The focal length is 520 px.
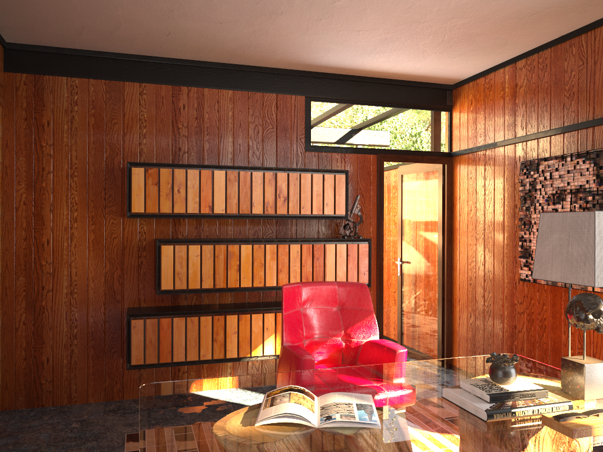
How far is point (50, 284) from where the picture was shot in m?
3.75

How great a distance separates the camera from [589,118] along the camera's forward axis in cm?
329

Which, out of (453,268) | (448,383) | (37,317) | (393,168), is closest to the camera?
(448,383)

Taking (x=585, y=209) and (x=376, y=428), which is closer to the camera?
(x=376, y=428)

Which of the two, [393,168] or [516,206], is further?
[393,168]

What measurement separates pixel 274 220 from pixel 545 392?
2648 millimetres

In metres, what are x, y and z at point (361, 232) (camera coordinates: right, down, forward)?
(0.52, 0.06, 4.46)

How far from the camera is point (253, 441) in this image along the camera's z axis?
1632mm

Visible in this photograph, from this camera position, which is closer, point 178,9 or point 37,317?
point 178,9

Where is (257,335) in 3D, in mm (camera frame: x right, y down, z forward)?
(-325, 810, 3872)

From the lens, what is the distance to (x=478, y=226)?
4.36m

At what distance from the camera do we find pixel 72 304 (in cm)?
379

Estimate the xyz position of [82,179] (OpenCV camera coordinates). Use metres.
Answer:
(-1.60, -0.34, 3.81)

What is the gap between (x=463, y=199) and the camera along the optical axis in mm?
4562

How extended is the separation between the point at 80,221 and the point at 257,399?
240cm

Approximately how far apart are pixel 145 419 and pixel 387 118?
343 centimetres

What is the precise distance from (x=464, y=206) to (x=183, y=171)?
2417mm

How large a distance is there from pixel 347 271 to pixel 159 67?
83.7 inches

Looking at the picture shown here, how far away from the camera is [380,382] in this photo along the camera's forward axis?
224cm

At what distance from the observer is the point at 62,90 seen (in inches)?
148

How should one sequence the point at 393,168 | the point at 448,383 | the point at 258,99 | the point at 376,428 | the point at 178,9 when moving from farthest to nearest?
the point at 393,168, the point at 258,99, the point at 178,9, the point at 448,383, the point at 376,428

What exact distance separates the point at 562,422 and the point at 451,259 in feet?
10.1

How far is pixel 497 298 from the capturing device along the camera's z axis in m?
4.12
